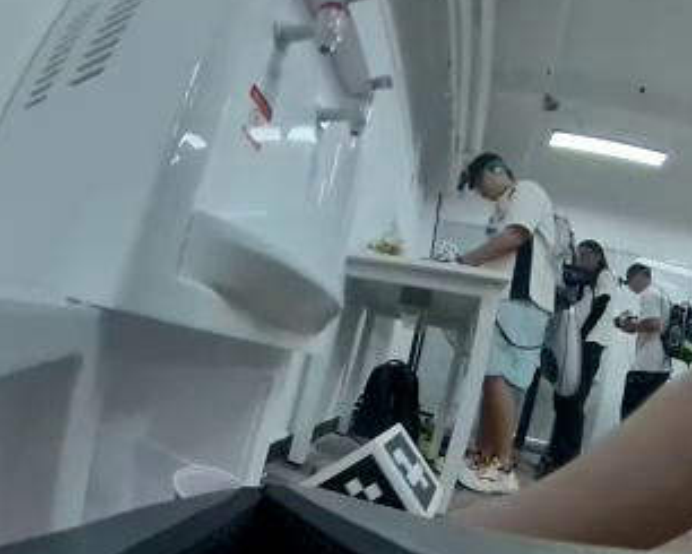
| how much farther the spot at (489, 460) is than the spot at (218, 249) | 1.28 m. |
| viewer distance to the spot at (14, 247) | 0.15 m. |
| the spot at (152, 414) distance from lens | 0.19 m. |
